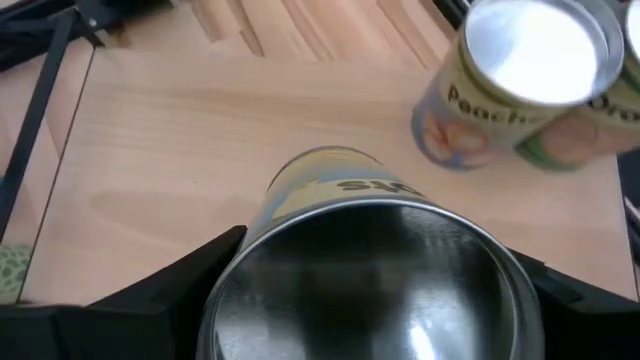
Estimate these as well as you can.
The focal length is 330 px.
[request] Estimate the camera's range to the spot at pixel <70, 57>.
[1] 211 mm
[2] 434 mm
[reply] 2
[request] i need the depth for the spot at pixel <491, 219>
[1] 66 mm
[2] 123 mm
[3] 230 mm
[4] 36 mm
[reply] 3
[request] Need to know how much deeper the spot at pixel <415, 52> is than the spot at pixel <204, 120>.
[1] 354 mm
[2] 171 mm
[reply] 2
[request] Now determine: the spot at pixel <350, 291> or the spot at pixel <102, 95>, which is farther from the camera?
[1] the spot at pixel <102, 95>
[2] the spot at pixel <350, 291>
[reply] 1
